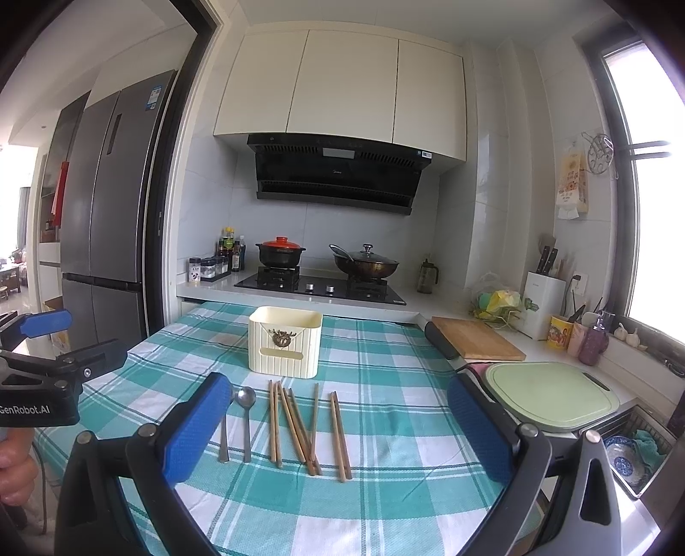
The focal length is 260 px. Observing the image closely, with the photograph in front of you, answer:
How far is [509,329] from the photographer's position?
0.881 meters

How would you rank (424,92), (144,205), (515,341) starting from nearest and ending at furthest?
(515,341)
(144,205)
(424,92)

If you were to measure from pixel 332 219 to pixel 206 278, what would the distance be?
2.545 ft

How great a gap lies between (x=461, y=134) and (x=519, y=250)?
2.097 ft

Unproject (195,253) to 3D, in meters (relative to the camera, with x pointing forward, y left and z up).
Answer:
(1.108, 0.677, 0.199)

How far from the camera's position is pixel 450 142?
1.028 meters

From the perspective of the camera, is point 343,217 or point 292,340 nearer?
point 292,340

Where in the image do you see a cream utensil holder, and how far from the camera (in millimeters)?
(286, 342), 539 millimeters

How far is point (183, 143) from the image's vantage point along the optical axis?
0.787m

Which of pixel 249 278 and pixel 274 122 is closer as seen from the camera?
pixel 274 122

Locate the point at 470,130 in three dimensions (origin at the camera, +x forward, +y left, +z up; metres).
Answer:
(0.974, -0.645, 0.806)

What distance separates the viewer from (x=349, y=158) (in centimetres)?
120.7

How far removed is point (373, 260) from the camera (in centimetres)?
115.4

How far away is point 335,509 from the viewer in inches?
9.79

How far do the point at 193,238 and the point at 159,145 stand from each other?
475mm

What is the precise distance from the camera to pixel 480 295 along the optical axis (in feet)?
3.207

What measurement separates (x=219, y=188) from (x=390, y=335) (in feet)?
3.771

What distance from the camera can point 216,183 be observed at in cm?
119.7
